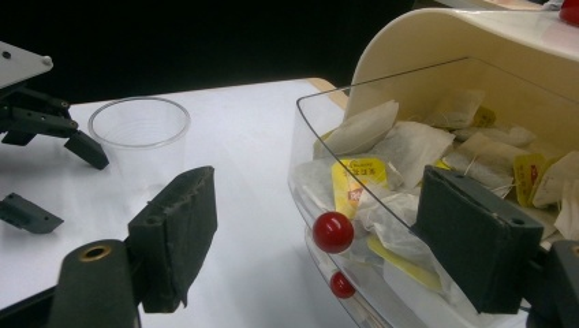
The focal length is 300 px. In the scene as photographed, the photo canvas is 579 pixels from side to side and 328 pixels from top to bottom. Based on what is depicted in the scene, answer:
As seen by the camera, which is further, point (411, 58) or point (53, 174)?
point (53, 174)

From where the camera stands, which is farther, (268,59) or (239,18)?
(268,59)

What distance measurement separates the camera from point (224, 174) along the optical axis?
325mm

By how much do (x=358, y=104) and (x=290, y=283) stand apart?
0.504 ft

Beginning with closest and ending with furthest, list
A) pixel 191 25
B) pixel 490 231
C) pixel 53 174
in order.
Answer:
pixel 490 231
pixel 53 174
pixel 191 25

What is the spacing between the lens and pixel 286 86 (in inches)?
20.08

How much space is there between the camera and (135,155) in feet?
0.68

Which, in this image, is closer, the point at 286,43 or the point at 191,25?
the point at 191,25

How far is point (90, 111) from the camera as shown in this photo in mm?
373

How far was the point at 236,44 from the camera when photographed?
3.963ft

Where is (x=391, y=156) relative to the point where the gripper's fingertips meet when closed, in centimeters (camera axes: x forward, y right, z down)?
(7.0, 5.4, -1.3)

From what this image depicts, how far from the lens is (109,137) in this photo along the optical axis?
0.769 ft

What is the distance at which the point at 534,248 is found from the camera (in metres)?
0.07

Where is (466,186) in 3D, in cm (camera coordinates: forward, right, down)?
(8.2, 4.9, 0.6)

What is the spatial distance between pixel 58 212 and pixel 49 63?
12.5cm

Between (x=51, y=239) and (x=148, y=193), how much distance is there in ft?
0.28

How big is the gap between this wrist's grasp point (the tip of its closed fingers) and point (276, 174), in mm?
228

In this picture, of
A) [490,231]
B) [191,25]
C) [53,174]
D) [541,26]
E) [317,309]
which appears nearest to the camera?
[490,231]

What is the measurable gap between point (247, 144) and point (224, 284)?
0.18 m

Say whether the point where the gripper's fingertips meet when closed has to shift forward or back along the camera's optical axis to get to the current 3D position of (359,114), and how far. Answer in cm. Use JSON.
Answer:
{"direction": "forward", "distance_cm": 7.0}

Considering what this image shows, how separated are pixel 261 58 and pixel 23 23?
79.1 cm

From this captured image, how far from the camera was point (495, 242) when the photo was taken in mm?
66

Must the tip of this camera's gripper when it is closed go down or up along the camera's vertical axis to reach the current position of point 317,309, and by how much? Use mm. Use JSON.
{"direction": "down", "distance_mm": 105}

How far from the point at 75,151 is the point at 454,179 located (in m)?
0.33

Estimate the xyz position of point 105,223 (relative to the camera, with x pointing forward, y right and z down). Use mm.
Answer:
(258, -160, 51)

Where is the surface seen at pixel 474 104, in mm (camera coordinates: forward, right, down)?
(190, 120, -39)

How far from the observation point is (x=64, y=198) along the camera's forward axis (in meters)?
0.27
